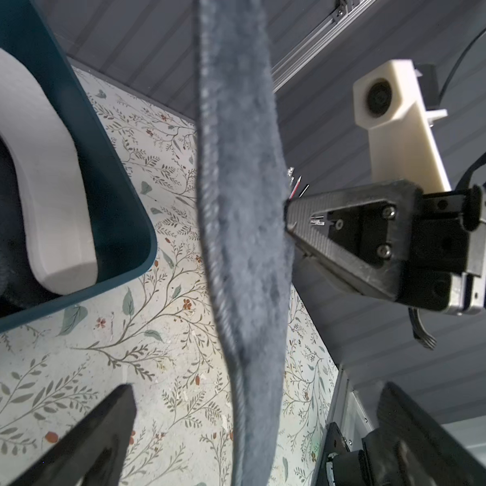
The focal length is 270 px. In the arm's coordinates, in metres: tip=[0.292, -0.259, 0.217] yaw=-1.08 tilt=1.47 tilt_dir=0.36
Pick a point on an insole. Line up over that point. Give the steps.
Insole: pixel (16, 108)
Where the gripper would land: (238, 404)
Gap right in the image ≈ -0.172 m
Gap up in the image ≈ 0.219 m
Image right, in the arm's axes = (cos(yaw), sin(yaw)) = (cos(-1.08), sin(-1.08)) = (0.471, -0.882)
Image up, in the arm's axes = (-sin(yaw), cos(yaw)) = (0.882, 0.471)
Move = gap right × image right + gap up × image up = -0.172 × (0.471, -0.882) + 0.219 × (0.882, 0.471) = (0.112, 0.255) m
Target = tip + move = (0.292, -0.259) + (0.112, 0.255) = (0.404, -0.004) m
Distance to move = √(0.112² + 0.255²) = 0.279 m
Already lined up (within 0.02 m)? 0.279 ≥ 0.02, so no
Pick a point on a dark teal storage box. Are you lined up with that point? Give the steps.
Dark teal storage box: pixel (5, 24)
Where the gripper would land: (238, 404)
Gap right in the image ≈ -0.252 m
Gap up in the image ≈ 0.324 m
Image right, in the arm's axes = (cos(yaw), sin(yaw)) = (cos(-1.08), sin(-1.08)) = (0.471, -0.882)
Image up, in the arm's axes = (-sin(yaw), cos(yaw)) = (0.882, 0.471)
Move = gap right × image right + gap up × image up = -0.252 × (0.471, -0.882) + 0.324 × (0.882, 0.471) = (0.167, 0.375) m
Target = tip + move = (0.292, -0.259) + (0.167, 0.375) = (0.459, 0.116) m
Distance to move = √(0.167² + 0.375²) = 0.411 m
Lined up (within 0.02 m)? 0.411 ≥ 0.02, so no
